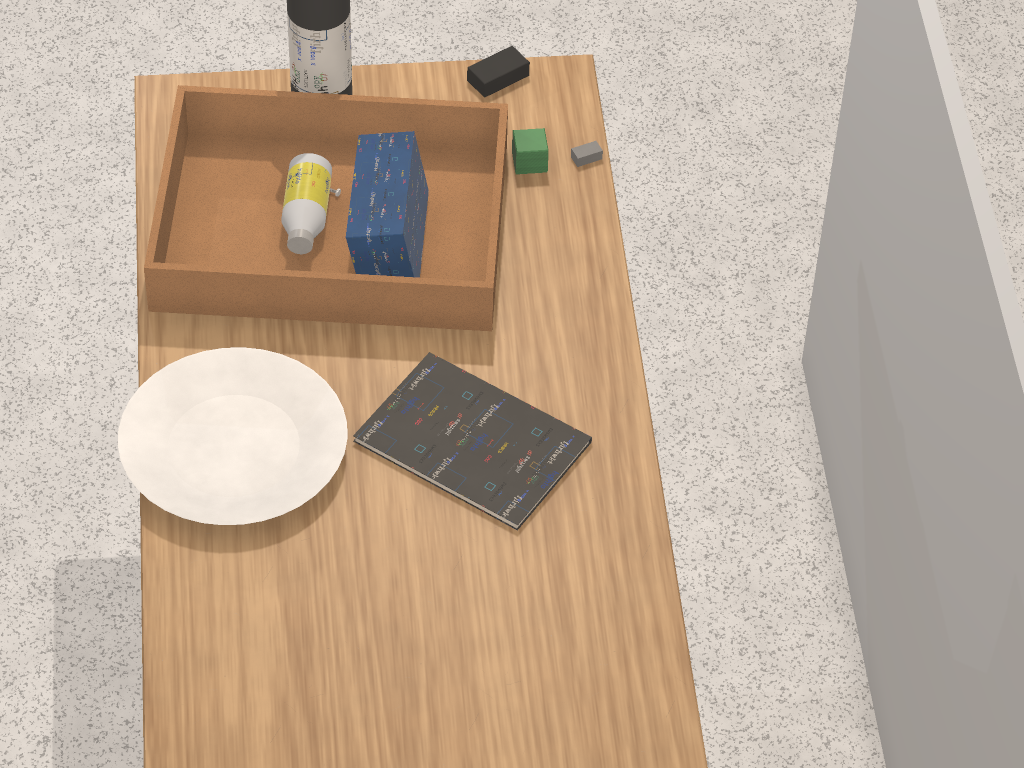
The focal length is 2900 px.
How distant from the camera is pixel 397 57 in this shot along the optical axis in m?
4.569

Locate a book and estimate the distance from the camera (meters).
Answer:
[473,440], 3.237 meters

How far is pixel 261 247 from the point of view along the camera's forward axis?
11.248 feet

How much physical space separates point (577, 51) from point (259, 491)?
1586 mm

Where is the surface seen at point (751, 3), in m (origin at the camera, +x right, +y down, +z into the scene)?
(0.386, -0.614, 4.670)

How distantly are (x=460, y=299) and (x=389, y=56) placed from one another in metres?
1.329

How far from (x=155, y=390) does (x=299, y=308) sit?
0.200 metres

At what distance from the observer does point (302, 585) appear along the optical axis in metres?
3.115

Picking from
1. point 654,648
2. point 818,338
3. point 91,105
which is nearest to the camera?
point 654,648

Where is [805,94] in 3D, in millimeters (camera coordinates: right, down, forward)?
(460, -454, 4538)

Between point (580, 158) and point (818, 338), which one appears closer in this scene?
point (580, 158)

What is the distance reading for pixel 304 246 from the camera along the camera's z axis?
339.7 cm

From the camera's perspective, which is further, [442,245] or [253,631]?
[442,245]

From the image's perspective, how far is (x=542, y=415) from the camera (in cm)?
326.3

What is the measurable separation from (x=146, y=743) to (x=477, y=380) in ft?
1.945

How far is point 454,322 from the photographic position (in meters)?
3.348

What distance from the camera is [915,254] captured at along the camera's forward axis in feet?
11.144

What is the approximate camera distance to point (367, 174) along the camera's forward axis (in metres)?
3.368

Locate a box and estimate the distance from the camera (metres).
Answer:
(387, 206), 3.329 metres
